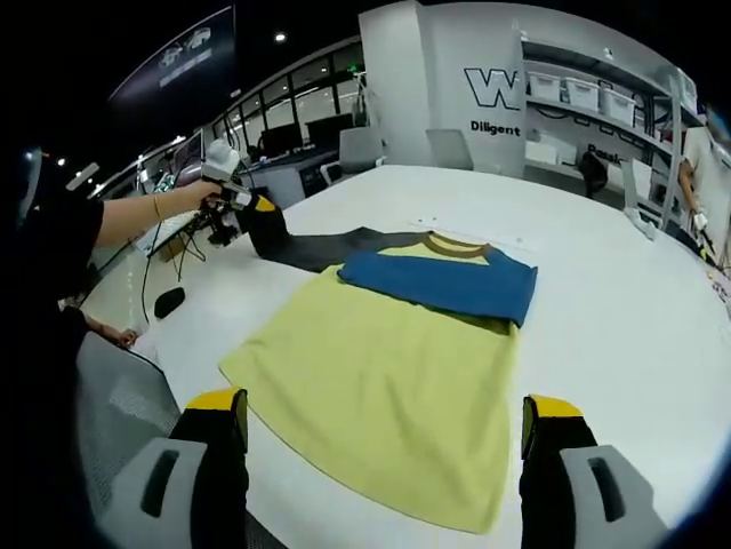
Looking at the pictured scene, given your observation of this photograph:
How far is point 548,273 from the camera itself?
0.349 metres

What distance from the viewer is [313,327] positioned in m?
0.320

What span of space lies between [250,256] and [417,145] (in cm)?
230.0

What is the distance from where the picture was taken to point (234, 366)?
10.85 inches

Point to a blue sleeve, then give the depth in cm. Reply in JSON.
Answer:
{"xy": [440, 284], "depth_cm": 35.3}

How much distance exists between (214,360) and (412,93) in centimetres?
267.4

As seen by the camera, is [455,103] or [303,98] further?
[303,98]

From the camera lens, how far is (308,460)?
0.181 meters

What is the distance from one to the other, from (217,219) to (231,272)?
0.468 m

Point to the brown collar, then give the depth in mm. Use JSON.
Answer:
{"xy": [455, 244], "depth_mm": 444}

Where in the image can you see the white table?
(617, 309)

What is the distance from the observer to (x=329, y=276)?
40.7cm

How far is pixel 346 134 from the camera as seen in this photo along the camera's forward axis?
2.064m

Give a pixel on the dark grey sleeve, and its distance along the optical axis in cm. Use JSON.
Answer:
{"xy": [326, 245], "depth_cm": 50.2}

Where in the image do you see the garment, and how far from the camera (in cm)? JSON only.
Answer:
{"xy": [388, 400], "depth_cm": 22.7}

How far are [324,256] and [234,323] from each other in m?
0.212

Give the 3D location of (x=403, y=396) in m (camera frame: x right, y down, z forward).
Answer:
(0.026, 0.113, 0.228)

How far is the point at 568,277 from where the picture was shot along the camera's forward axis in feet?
1.095

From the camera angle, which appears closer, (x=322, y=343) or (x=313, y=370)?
(x=313, y=370)

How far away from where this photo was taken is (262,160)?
7.575 ft

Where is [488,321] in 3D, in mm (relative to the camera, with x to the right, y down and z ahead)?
(143, 47, 290)

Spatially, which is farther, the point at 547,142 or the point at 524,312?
the point at 547,142
